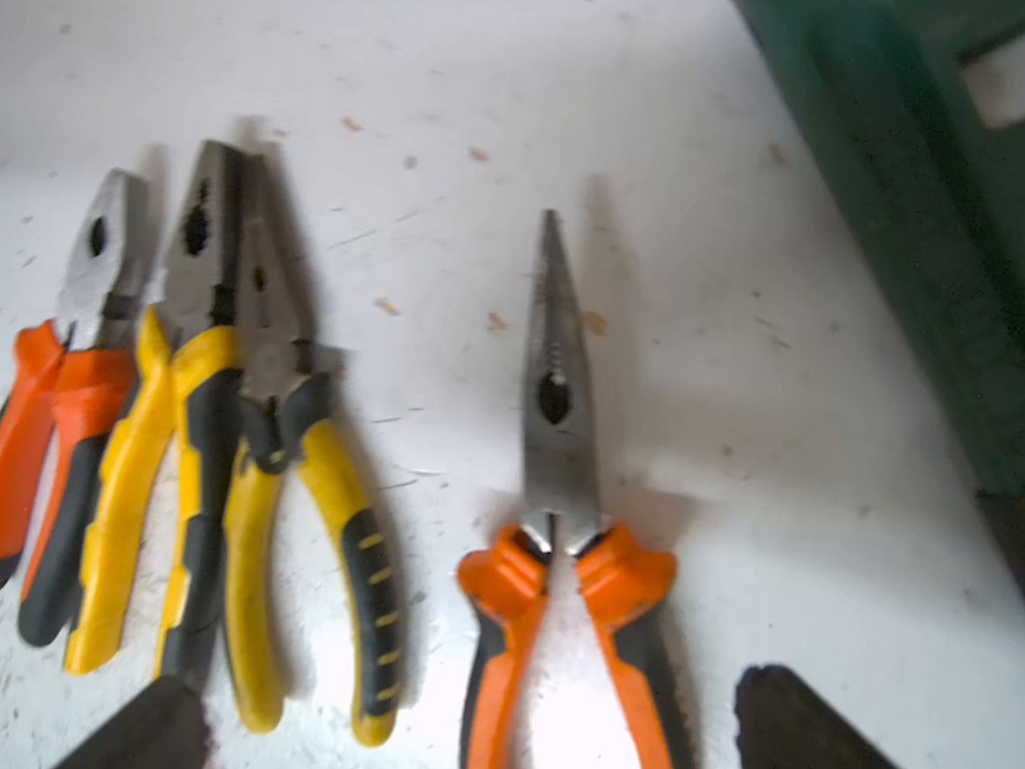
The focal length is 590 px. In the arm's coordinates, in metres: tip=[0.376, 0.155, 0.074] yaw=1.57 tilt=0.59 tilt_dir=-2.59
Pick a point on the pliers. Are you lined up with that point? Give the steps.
Pliers: pixel (565, 528)
Spot straight below the gripper: (527, 615)
Error right in the image: about 0.008 m
Error up in the image: about 0.019 m
Image right, in the arm's axes = (cos(yaw), sin(yaw)) = (cos(1.57), sin(1.57)) = (0.001, 1.000)
Image up, in the arm's axes = (-sin(yaw), cos(yaw)) = (-1.000, 0.001)
Move = error right * image right + error up * image up = 0.008 * (0.001, 1.000) + 0.019 * (-1.000, 0.001) = (-0.019, 0.008) m
Target = tip + move = (0.376, 0.155) + (-0.019, 0.008) = (0.357, 0.163) m
Distance to move = sqrt((-0.019)^2 + 0.008^2) = 0.021 m
Lined up (within 0.02 m)? 0.021 >= 0.02, so no
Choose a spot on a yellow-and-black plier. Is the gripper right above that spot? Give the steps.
Yellow-and-black plier: pixel (286, 385)
Spot straight below the gripper: (527, 615)
Error right in the image: about -0.073 m
Error up in the image: about 0.050 m
Image right, in the arm's axes = (cos(yaw), sin(yaw)) = (cos(1.57), sin(1.57)) = (0.001, 1.000)
Image up, in the arm's axes = (-sin(yaw), cos(yaw)) = (-1.000, 0.001)
Move = error right * image right + error up * image up = -0.073 * (0.001, 1.000) + 0.050 * (-1.000, 0.001) = (-0.050, -0.073) m
Target = tip + move = (0.376, 0.155) + (-0.050, -0.073) = (0.326, 0.082) m
Distance to move = sqrt((-0.050)^2 + (-0.073)^2) = 0.088 m
Lined up (within 0.02 m)? 0.088 >= 0.02, so no
